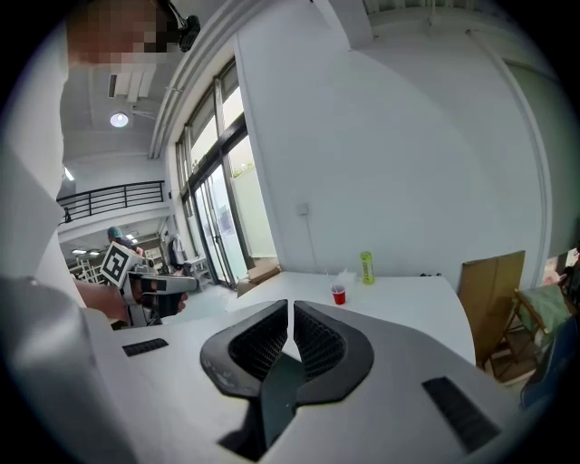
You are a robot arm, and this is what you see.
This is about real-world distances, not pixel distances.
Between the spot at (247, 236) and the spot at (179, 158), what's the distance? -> 3.85 m
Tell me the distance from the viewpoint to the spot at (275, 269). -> 1.19 m
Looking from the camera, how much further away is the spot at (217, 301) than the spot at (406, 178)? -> 1.62 m
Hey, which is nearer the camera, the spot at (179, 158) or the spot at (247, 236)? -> the spot at (247, 236)
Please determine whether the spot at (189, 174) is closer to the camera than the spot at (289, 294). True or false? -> false
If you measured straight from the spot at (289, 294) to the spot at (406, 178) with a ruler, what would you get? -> 0.95 m
